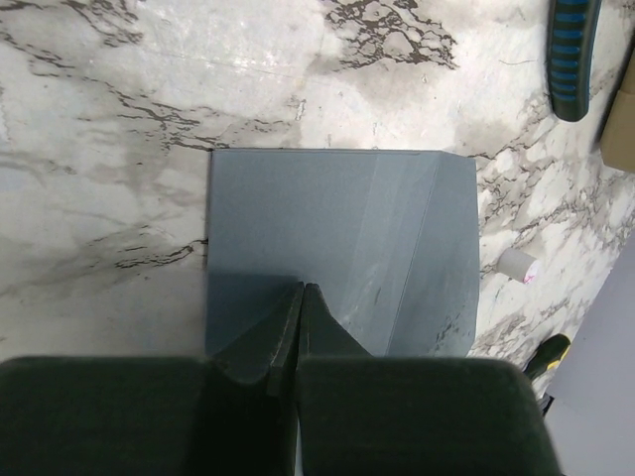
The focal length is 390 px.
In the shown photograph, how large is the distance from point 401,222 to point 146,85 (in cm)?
12.1

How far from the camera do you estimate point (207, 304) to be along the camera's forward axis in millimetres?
129

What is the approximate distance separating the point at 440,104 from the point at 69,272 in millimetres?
147

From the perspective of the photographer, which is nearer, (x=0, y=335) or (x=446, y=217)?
(x=0, y=335)

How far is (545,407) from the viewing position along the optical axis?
68.8 cm

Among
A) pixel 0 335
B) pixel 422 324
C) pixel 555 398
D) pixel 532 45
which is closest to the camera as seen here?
pixel 0 335

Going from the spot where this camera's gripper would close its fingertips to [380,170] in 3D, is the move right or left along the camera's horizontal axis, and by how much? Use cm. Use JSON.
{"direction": "right", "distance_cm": 3.1}

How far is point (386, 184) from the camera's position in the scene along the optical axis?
162mm

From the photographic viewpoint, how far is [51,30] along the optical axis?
0.077 metres

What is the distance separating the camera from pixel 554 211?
1.014ft

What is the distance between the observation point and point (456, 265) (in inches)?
9.08

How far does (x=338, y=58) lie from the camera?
122 millimetres

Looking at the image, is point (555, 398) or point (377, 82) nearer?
point (377, 82)

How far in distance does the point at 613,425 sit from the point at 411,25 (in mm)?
745

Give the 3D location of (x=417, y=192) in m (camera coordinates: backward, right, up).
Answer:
(-0.178, 0.044, 0.023)

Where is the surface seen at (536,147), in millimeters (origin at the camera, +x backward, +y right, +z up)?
(-239, 133, 59)

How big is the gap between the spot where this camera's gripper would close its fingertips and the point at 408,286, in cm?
7.7

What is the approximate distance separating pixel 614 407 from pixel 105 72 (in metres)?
0.793

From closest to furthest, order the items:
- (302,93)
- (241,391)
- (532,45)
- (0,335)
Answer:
(241,391) < (0,335) < (302,93) < (532,45)

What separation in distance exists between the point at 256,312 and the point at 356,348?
0.221 feet

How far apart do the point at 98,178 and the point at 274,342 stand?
0.058m

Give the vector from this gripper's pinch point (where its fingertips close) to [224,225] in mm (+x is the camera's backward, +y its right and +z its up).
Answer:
(28, -23, 24)

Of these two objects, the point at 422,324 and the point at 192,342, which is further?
the point at 422,324

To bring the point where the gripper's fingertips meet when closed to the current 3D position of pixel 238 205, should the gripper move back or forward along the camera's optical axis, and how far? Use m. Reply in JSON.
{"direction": "back", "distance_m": 0.028}

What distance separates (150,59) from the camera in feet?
0.294

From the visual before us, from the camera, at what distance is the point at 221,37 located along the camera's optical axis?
0.098m

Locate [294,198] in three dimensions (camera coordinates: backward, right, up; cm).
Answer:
(-13.3, -0.9, 1.5)
